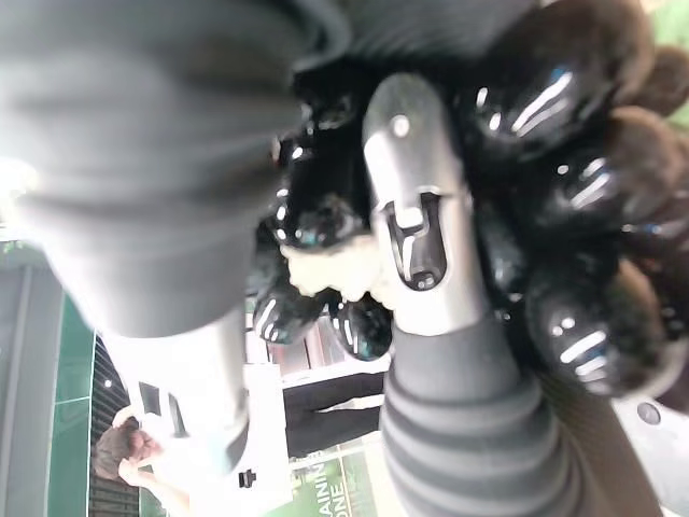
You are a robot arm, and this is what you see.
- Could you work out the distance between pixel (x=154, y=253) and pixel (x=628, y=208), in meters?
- 0.092 meters.
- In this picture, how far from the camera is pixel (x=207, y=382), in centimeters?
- 9.6 centimeters.
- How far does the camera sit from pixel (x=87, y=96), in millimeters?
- 46 millimeters.
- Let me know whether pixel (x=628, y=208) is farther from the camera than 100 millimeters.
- No.
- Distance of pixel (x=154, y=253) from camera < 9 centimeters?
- Yes.
